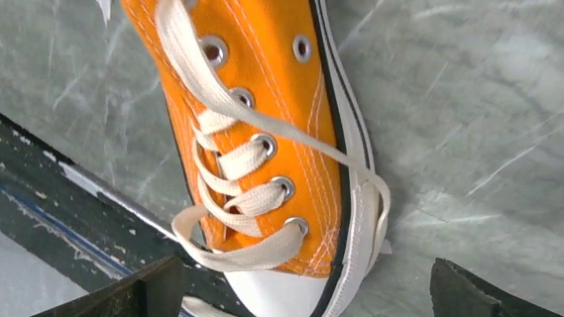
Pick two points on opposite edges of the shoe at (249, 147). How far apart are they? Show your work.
Real size ≈ 7.2 cm
Edge pixels: (182, 162), (362, 124)
Apparent size = sqrt((362 - 182)^2 + (162 - 124)^2) = 184 px
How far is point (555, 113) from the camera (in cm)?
14.6
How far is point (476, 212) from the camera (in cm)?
17.7
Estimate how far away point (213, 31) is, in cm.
12.5
